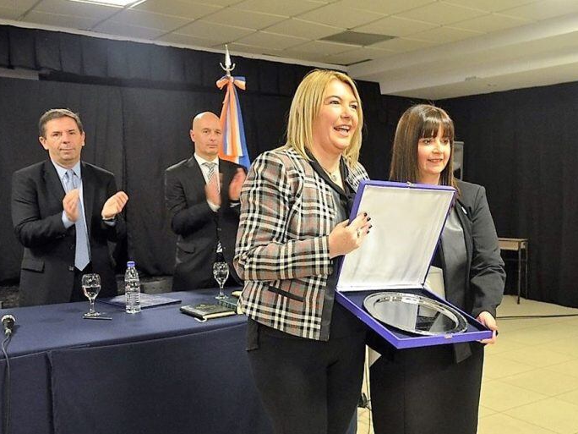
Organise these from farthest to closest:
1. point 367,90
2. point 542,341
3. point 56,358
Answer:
point 367,90 → point 542,341 → point 56,358

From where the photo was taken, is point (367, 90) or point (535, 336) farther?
point (367, 90)

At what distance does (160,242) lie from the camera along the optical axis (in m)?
5.87

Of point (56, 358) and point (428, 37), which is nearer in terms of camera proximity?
point (56, 358)

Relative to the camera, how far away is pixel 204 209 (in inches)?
123

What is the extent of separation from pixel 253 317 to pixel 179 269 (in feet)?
6.25

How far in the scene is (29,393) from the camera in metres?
1.87

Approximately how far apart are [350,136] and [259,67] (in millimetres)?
5053

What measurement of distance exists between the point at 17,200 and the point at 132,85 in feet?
10.3

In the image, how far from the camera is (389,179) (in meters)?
1.68

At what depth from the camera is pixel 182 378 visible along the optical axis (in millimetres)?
2152

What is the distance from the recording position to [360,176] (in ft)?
5.27

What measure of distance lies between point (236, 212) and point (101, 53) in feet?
9.60

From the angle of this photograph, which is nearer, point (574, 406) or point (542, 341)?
point (574, 406)

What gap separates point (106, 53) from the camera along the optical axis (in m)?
5.31

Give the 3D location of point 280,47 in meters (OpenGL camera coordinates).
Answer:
(-0.08, 1.72, -5.98)

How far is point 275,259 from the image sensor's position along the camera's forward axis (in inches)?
51.7

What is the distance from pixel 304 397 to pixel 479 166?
266 inches

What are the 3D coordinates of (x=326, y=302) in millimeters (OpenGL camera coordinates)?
(87, -198, -1371)

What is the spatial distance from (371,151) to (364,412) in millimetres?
4673

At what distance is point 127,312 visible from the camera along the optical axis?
2349 mm

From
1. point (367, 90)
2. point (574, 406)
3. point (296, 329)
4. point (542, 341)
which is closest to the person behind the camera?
point (296, 329)

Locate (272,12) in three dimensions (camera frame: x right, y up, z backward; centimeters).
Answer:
(-13, 162, -468)
